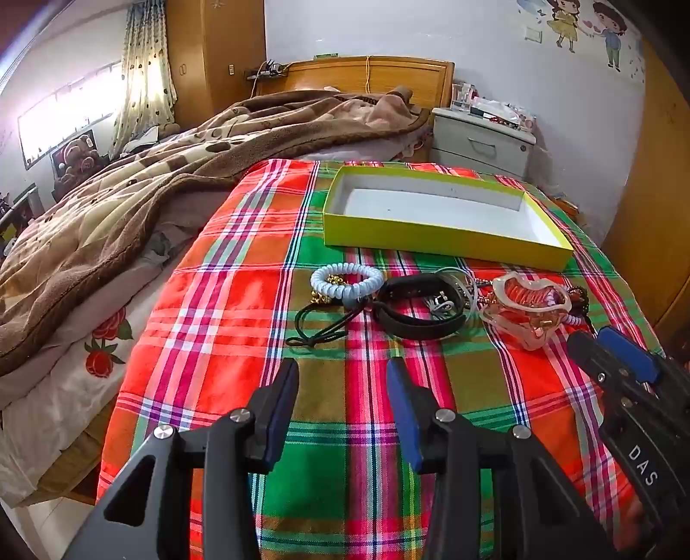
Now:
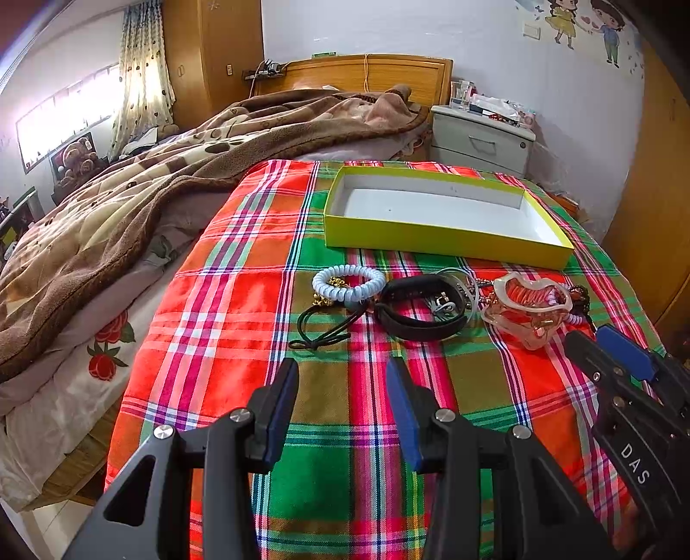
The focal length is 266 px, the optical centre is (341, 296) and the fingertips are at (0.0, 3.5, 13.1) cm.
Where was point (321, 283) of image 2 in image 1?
[319, 280]
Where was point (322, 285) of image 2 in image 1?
[320, 283]
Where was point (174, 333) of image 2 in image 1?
[171, 329]
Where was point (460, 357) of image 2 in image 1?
[458, 356]
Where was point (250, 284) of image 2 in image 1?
[248, 281]
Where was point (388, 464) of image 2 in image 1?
[384, 462]
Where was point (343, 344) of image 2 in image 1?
[340, 342]
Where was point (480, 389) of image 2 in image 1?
[478, 388]
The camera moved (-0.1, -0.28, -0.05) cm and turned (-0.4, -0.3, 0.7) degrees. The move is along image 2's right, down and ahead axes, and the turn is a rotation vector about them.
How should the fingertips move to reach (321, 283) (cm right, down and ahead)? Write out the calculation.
In image 1: (319, 280)
Lens distortion: small
Without the rotation = (319, 280) rotated by (0.4, 0.3, -0.7) degrees = (320, 278)
Disparity in y = 278 - 283 = -5 px, too small to triangulate
Estimated depth ≈ 18.6 cm
Right of the camera = (x - centre x) · depth / focal length = (321 - 341) · 18.6 / 266 = -1.4 cm
Down from the camera = (y - centre y) · depth / focal length = (283 - 296) · 18.6 / 266 = -0.9 cm
From the fingertips = (right, down, depth) - fingertips = (-1.4, -0.9, 18.6) - (0.0, 3.5, 13.1) = (-1.4, -4.4, 5.5) cm
If I closed now, would that point be between the fingertips? no
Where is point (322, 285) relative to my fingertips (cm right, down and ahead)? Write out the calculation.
In image 1: (320, 283)
Lens distortion: small
Without the rotation = (320, 283) rotated by (0.4, 0.3, -0.7) degrees = (321, 281)
Disparity in y = 281 - 285 = -4 px, too small to triangulate
Estimated depth ≈ 18.2 cm
Right of the camera = (x - centre x) · depth / focal length = (322 - 341) · 18.2 / 266 = -1.3 cm
Down from the camera = (y - centre y) · depth / focal length = (285 - 296) · 18.2 / 266 = -0.8 cm
From the fingertips = (right, down, depth) - fingertips = (-1.3, -0.8, 18.2) - (0.0, 3.5, 13.1) = (-1.3, -4.3, 5.1) cm
If I closed now, would that point be between the fingertips? no
